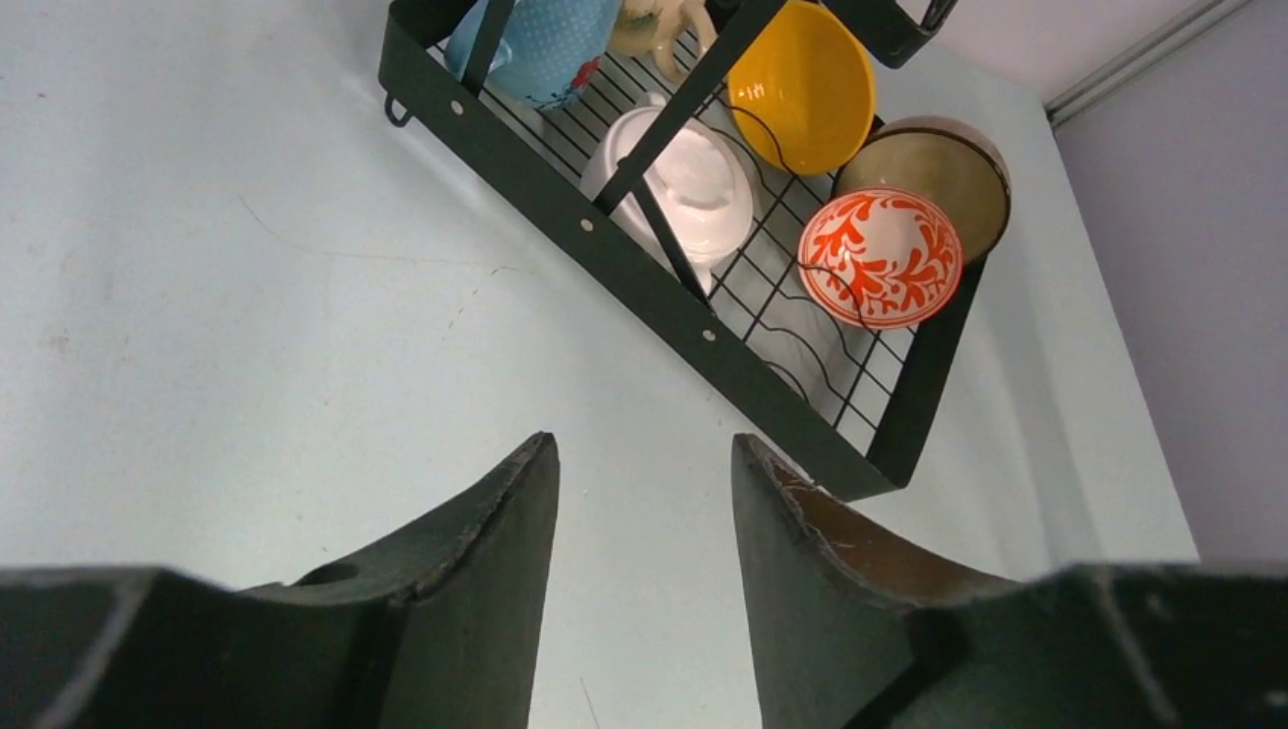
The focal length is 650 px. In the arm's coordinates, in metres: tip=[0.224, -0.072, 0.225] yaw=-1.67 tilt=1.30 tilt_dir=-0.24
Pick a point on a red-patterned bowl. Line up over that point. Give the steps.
Red-patterned bowl: at (878, 257)
Where the gripper would land: (449, 546)
Error right in the picture ≈ 0.300 m
Error up in the picture ≈ 0.231 m
Picture right, in the arm's axes = (cos(yaw), sin(yaw)) = (cos(-1.67), sin(-1.67)) = (-0.099, -0.995)
Picture up, in the arm's axes = (-sin(yaw), cos(yaw)) = (0.995, -0.099)
Move = error right × picture right + error up × picture up = 0.300 × (-0.099, -0.995) + 0.231 × (0.995, -0.099) = (0.200, -0.321) m
Target = tip + move = (0.224, -0.072) + (0.200, -0.321) = (0.424, -0.393) m
Length of the move = √(0.200² + (-0.321)²) = 0.378 m
Lined up already (within 0.02 m)? 0.378 ≥ 0.02, so no
